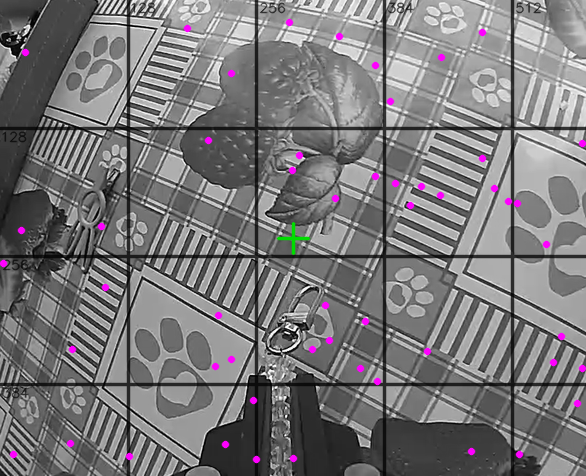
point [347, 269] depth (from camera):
17.7 centimetres.
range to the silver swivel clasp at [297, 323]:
17.9 centimetres.
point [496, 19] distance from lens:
17.5 centimetres.
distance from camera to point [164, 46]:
22.4 centimetres.
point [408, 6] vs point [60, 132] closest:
Point [408, 6].
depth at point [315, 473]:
7.5 centimetres.
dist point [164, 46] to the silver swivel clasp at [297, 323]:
16.5 centimetres.
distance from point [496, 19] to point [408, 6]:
4.2 centimetres.
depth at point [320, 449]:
8.2 centimetres.
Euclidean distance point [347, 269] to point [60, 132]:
18.8 centimetres.
